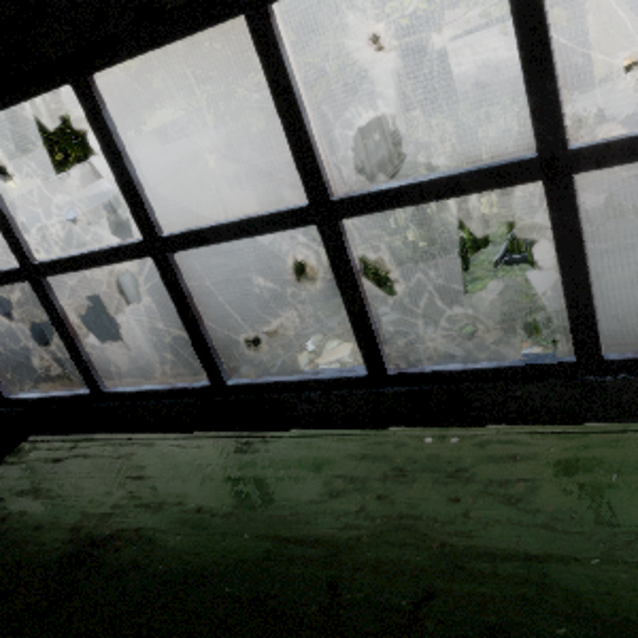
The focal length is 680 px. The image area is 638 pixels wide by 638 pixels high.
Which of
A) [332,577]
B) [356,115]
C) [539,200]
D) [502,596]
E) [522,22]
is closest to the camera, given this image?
[502,596]

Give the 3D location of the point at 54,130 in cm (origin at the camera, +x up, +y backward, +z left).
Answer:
(464, -1723, 657)

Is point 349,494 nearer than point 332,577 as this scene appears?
No

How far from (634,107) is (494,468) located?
19131 mm

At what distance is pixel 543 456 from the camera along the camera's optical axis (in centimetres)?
277

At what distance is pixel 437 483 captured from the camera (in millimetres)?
2828

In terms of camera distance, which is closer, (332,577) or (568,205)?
(332,577)

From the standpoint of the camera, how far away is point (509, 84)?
81.3 feet

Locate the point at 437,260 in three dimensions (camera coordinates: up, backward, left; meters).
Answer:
(1.09, -13.06, -2.26)

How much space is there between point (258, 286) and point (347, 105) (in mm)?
7224

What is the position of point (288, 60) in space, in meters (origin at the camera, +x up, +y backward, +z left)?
(1.36, -3.69, 0.16)

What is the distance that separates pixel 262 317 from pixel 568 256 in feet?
32.1

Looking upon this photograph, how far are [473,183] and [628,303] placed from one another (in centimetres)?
722

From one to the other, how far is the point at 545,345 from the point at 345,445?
6.85m

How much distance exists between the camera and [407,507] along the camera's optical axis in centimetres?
276

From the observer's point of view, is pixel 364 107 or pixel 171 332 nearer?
pixel 171 332

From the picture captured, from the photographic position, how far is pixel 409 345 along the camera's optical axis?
30.2ft

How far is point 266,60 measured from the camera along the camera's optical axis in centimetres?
370

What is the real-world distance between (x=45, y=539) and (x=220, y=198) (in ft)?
35.2

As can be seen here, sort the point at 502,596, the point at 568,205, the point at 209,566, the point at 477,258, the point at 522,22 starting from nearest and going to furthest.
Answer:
the point at 502,596 → the point at 209,566 → the point at 522,22 → the point at 568,205 → the point at 477,258

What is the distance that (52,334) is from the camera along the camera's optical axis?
39.7ft

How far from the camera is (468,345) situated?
1006cm

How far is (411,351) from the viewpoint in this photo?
9121 mm
